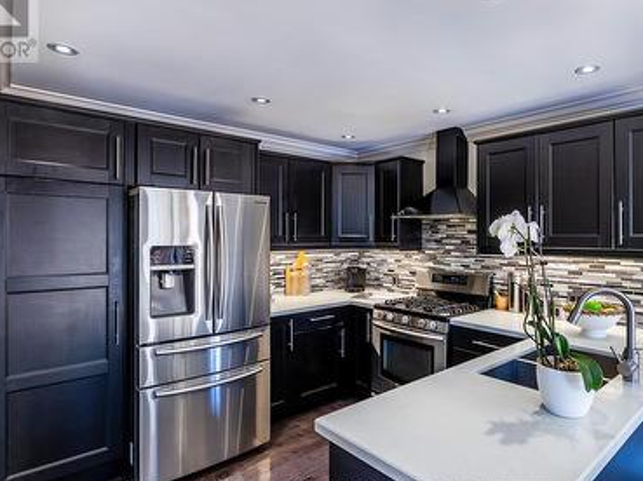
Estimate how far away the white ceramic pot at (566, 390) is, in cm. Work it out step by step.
Edge pixels: (538, 392), (595, 392)
Real size ≈ 19.1 cm
Apparent size = 595 - 538 = 57 px
Focal length ≈ 420 px
Distance = focal length * real size / apparent size = 420 * 19.1 / 57 = 140.7 cm
